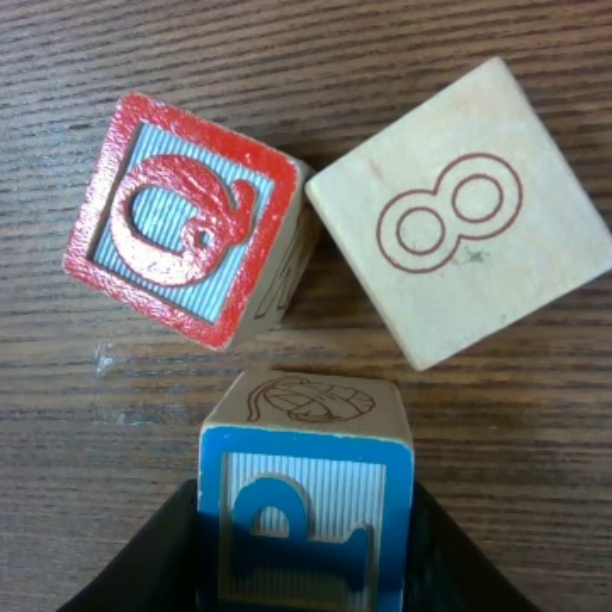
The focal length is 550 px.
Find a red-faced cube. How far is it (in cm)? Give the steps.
Location: (196, 228)
Edges: (154, 318), (234, 133)
Span in pixels = √((234 - 154)² + (318 - 133)²) = 202 px
Actual span ≈ 2.9 cm
Depth = focal length · actual span / span in pixels = 550 · 2.9 / 202 = 7.9 cm
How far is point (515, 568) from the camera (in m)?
0.103
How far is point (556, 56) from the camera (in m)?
0.093
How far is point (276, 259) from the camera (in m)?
0.081
